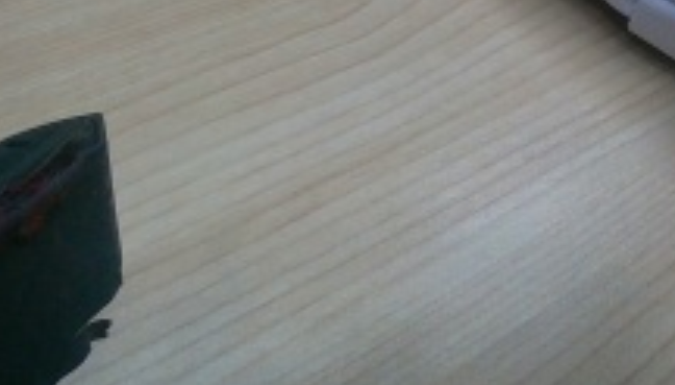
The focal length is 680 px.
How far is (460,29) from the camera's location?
0.181m

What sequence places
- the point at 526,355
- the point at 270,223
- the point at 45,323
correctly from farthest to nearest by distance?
the point at 270,223 → the point at 526,355 → the point at 45,323

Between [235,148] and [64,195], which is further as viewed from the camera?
[235,148]

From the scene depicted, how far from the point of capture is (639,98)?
0.161 metres

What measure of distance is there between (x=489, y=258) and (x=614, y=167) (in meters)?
0.039

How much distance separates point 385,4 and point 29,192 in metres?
0.136

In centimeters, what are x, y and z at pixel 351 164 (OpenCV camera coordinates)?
(0.3, -0.7, 15.4)

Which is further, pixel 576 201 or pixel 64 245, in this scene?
pixel 576 201

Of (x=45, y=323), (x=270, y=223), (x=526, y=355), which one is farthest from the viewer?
(x=270, y=223)

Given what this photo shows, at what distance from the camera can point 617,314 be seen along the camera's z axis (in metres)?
0.127

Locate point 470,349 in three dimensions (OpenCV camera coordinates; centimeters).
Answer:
(2.4, 2.8, 12.5)

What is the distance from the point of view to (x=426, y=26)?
183 millimetres

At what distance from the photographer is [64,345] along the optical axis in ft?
0.265

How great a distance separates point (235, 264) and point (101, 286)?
5.3 centimetres

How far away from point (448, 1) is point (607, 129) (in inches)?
2.41

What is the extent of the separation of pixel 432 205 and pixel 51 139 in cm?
8.4

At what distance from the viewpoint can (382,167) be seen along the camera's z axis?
0.153 metres

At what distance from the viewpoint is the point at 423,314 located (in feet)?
0.426

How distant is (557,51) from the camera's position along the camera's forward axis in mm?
173

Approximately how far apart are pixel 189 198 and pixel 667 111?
0.374ft

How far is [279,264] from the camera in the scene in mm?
139

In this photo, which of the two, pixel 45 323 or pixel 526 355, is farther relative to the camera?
pixel 526 355

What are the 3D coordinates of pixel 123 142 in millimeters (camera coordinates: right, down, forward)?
(-50, -12, 162)
